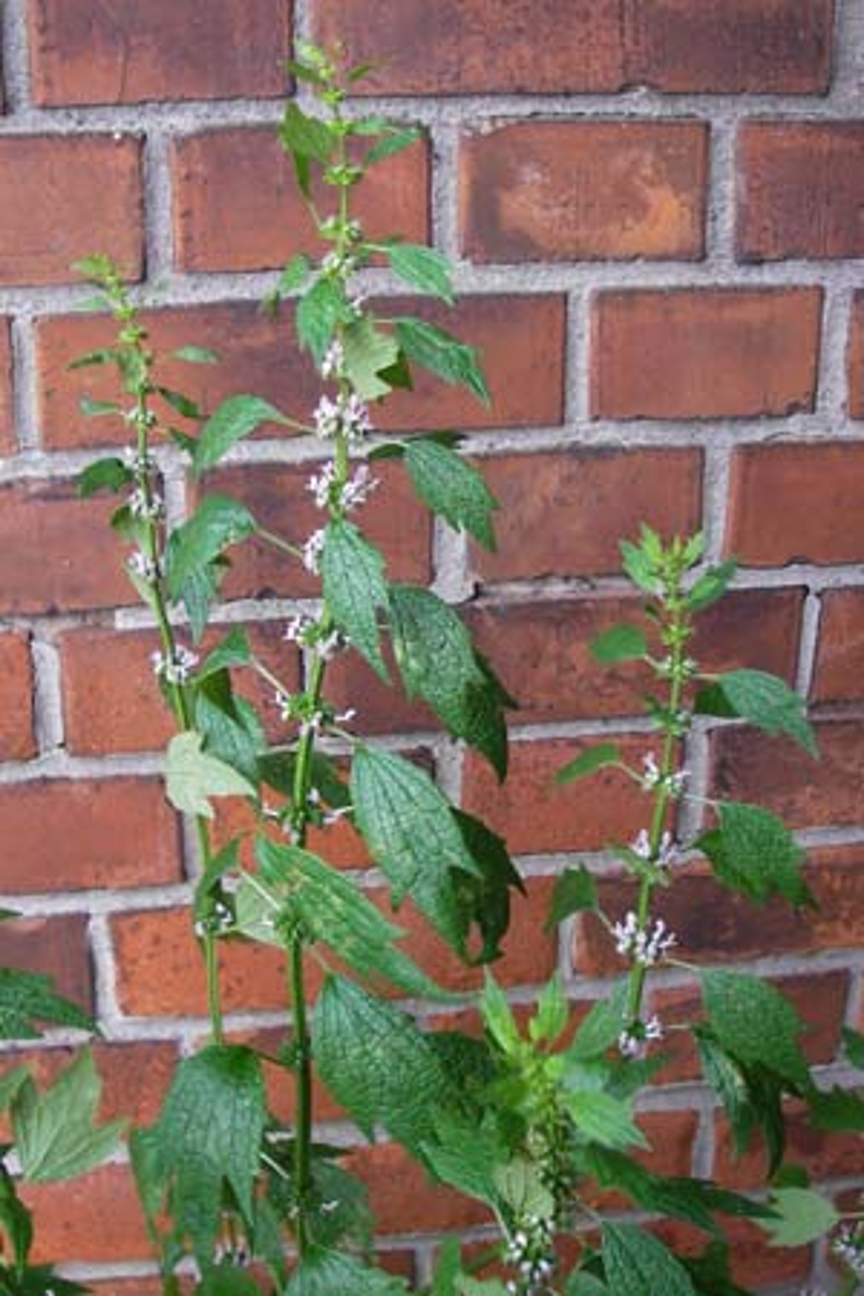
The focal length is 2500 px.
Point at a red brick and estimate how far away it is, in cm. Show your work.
Position in the image: (289, 370)
Opposite edges: (41, 375), (560, 358)
Size in pixels = sqrt((560 - 41)^2 + (375 - 358)^2) = 519 px
Actual size: about 25.3 cm
Depth = focal length * actual size / size in pixels = 2500 * 25.3 / 519 = 121.9 cm
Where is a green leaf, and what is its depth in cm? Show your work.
Position in the image: (211, 1139)
Opposite edges: (200, 1262), (223, 1046)
Size in pixels = sqrt((223 - 200)^2 + (1262 - 1046)^2) = 217 px
Actual size: about 8.6 cm
Depth = focal length * actual size / size in pixels = 2500 * 8.6 / 217 = 99.1 cm
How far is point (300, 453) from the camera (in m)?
1.23
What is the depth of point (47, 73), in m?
1.16
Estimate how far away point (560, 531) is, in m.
1.26
